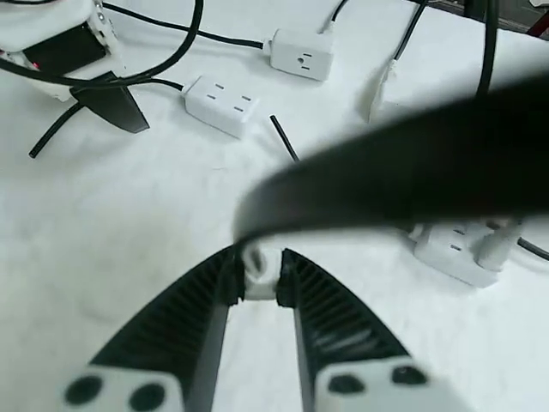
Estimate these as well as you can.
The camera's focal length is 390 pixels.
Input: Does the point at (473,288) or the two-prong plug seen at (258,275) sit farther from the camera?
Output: The point at (473,288)
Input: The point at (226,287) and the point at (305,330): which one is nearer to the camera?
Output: The point at (305,330)
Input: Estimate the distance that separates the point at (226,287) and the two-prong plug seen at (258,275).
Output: Approximately 0.014 metres
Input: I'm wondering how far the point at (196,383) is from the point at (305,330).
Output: Approximately 0.028 metres
